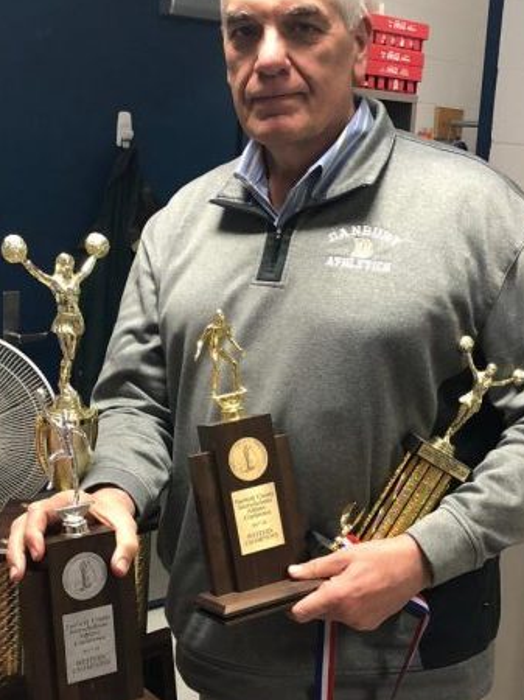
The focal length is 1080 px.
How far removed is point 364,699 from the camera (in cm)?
133

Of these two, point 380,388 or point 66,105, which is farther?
point 66,105

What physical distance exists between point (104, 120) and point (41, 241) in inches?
17.1

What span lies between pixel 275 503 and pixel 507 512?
28 centimetres

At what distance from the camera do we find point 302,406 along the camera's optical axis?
4.34ft

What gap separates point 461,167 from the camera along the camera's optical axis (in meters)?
1.39

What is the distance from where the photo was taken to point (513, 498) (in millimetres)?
1277

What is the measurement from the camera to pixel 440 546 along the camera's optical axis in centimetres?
124

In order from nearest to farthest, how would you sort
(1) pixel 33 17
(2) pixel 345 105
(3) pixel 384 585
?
(3) pixel 384 585 → (2) pixel 345 105 → (1) pixel 33 17

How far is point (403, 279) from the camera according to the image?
1315 mm

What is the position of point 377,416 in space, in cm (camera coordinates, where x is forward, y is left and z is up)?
(132, -14, -8)

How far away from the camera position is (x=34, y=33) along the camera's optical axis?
307cm

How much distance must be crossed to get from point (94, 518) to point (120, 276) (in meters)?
2.27

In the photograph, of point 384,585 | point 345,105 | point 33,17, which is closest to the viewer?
point 384,585

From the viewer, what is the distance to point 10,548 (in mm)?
1078

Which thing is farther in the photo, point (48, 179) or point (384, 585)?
point (48, 179)

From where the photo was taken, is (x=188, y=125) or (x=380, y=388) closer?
(x=380, y=388)

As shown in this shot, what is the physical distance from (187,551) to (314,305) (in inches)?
14.8

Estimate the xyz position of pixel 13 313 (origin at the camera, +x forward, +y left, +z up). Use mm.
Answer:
(3184, 738, 107)

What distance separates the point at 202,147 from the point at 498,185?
2.36 m

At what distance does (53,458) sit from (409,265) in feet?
1.59

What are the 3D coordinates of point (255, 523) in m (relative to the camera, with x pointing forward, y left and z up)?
(1.20, 0.01, -0.19)

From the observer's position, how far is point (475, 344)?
52.7 inches
